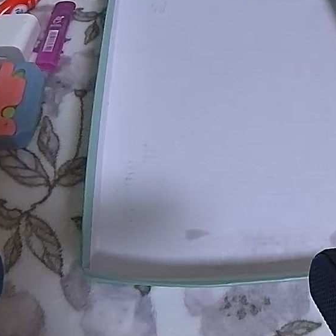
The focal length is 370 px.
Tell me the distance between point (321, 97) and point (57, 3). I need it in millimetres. The distance of point (321, 97) from point (57, 3) is about 248 millimetres.
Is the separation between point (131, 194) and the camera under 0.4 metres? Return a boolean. True
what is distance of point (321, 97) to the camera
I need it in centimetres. Point (321, 97) is at a depth of 27.4 centimetres.
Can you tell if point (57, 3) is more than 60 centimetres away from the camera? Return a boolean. False
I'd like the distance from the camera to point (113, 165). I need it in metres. The camera is separated from point (113, 165) by 0.245 metres.
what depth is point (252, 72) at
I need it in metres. From the lens, point (252, 72) is about 0.282 metres away.
